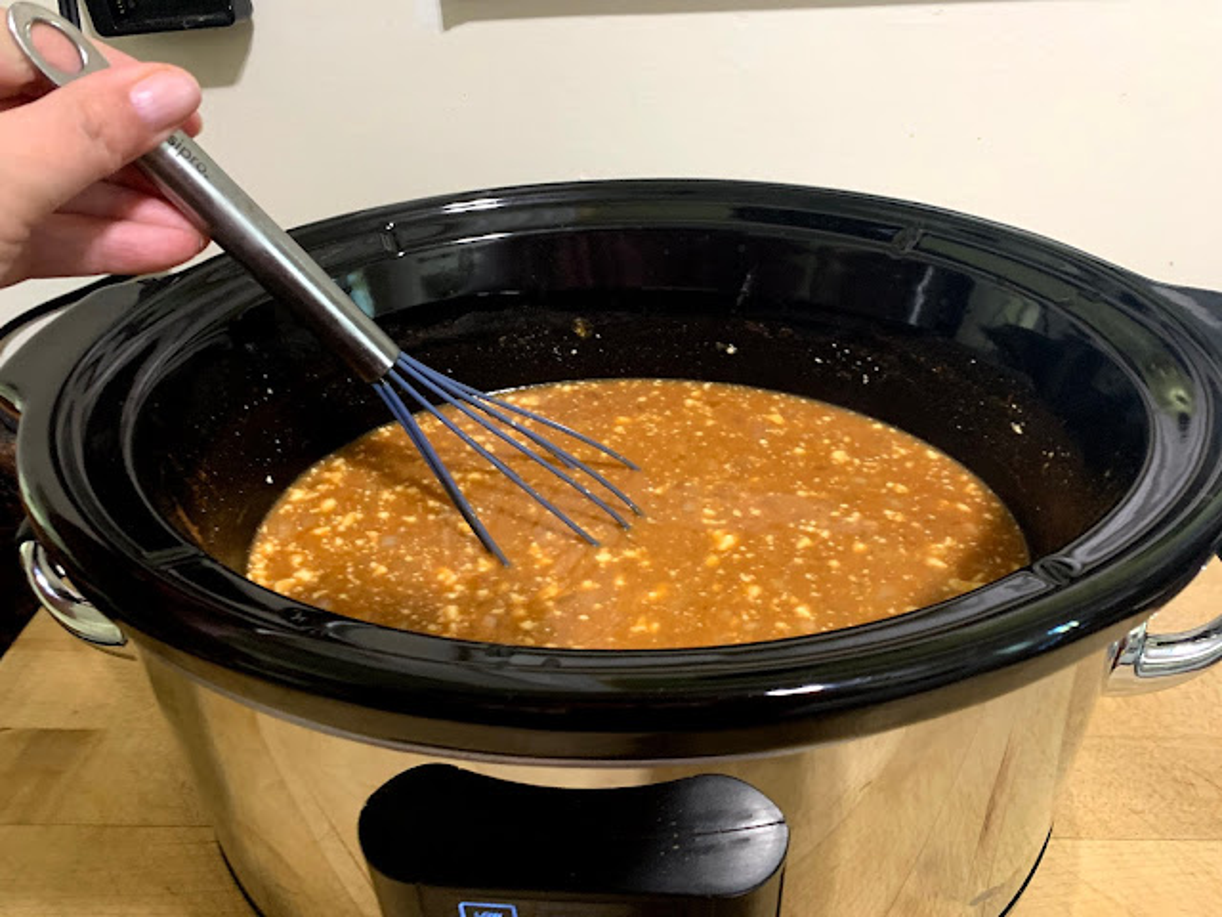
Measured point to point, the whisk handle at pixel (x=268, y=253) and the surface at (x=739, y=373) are 7.9 inches apart.
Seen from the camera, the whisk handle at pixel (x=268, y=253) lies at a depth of 17.6 inches.
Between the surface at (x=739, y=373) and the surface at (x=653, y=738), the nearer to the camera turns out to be the surface at (x=653, y=738).
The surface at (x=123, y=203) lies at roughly 18.9 inches from the camera.
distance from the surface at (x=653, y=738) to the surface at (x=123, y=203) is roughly 9.4 inches
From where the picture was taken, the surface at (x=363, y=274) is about 21.3 inches away.
